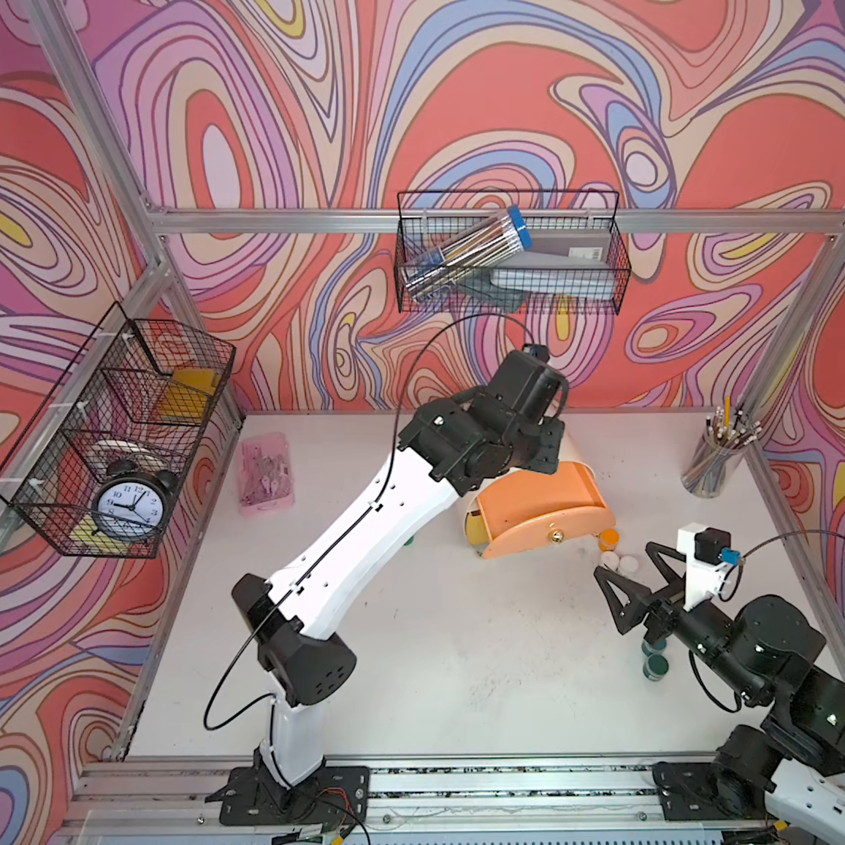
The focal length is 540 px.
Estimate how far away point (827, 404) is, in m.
0.999
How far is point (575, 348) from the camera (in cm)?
114.7
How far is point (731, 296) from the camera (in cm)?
105.1
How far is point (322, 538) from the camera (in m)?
0.475
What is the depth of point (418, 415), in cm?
51.1
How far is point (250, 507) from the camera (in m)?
1.054
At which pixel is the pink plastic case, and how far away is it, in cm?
(264, 476), 109.1 cm
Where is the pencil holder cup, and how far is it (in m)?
(727, 432), 0.968 m
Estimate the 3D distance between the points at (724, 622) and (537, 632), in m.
0.374
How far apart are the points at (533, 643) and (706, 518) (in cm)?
43.8
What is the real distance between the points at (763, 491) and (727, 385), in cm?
26.5
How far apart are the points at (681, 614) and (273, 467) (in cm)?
83.6
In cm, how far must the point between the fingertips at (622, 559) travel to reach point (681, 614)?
10.6
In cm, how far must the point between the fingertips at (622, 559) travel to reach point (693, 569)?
11.5
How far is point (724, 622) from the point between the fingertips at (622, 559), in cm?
14.0
